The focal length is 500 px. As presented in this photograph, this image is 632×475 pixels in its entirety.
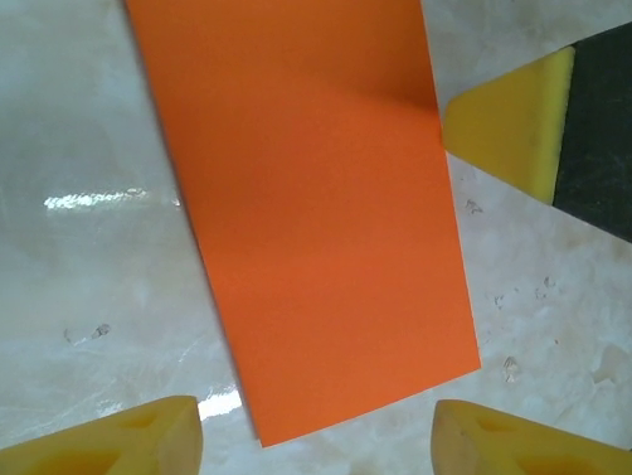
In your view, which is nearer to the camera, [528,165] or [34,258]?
[528,165]

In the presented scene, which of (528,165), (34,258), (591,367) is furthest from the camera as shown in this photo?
(591,367)

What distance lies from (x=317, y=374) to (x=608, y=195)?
0.131 meters

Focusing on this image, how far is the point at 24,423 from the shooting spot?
0.146m

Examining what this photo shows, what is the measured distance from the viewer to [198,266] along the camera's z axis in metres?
0.173

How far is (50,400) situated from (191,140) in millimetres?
93

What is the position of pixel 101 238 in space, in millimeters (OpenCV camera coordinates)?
(-67, 0, 155)

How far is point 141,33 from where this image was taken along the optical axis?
0.155m

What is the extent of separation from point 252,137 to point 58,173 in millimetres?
63

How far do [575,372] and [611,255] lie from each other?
81 millimetres

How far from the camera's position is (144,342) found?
16.4 cm

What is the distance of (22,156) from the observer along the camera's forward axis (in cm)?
14.1

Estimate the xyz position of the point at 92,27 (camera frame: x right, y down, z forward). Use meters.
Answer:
(-0.068, -0.064, 0.149)

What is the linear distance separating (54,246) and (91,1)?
75mm

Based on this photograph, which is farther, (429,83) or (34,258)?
(429,83)

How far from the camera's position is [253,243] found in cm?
18.1

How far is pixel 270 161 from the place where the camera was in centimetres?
17.9

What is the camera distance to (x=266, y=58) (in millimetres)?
173

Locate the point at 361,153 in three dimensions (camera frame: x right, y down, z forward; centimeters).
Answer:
(1.8, -3.3, 19.5)

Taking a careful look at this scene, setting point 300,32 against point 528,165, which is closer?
point 528,165

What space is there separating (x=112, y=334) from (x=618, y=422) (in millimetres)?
353

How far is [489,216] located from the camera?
25.6 centimetres

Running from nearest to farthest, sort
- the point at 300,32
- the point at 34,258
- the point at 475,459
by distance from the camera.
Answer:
the point at 475,459
the point at 34,258
the point at 300,32
